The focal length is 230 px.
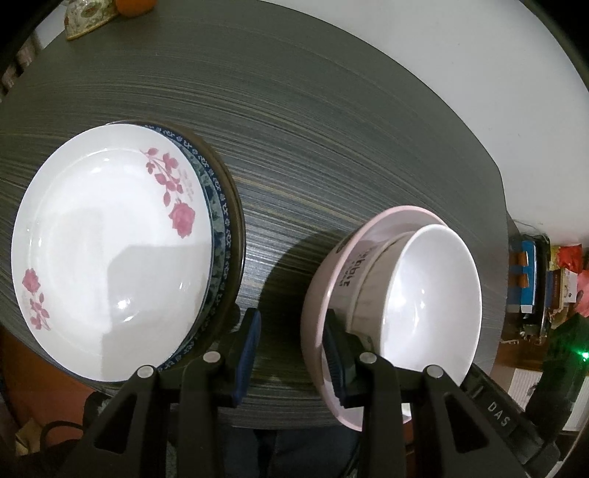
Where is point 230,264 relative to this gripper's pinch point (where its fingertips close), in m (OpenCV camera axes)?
(-0.038, -0.027, 0.004)

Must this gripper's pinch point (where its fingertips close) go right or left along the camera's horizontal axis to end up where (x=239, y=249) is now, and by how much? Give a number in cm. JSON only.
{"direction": "left", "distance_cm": 3.2}

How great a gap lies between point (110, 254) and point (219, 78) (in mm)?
186

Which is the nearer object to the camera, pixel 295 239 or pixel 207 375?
pixel 207 375

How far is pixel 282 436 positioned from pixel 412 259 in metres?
0.205

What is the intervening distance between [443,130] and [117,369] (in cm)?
52.2

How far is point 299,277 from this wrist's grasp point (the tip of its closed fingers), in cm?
4.8

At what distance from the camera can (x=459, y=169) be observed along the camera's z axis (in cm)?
29.5

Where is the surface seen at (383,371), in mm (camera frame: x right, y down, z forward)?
(31, 41, 67)

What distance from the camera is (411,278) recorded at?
0.148 metres

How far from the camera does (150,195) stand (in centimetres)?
12.7

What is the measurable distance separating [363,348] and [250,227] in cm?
11.8

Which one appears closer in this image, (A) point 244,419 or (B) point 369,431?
(B) point 369,431

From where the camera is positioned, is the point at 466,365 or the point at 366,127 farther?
the point at 366,127

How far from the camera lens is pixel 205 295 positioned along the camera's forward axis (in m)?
0.132

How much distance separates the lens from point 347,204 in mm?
198

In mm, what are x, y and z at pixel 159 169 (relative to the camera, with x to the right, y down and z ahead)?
(-88, -55, 123)

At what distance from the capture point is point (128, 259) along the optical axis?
0.408 feet

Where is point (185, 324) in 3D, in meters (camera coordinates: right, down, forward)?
(-0.068, 0.045, 0.127)

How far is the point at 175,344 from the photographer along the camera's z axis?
12.3 centimetres

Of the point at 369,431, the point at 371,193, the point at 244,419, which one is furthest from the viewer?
the point at 371,193

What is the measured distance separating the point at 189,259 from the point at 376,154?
209 millimetres

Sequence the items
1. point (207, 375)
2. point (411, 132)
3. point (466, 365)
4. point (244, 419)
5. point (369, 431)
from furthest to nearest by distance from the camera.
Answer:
point (411, 132), point (244, 419), point (466, 365), point (207, 375), point (369, 431)

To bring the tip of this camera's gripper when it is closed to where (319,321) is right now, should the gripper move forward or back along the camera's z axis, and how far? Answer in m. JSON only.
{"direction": "back", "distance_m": 0.029}

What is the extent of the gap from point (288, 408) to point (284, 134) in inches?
9.49

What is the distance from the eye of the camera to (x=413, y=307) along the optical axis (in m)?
0.152

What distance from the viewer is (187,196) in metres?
0.129
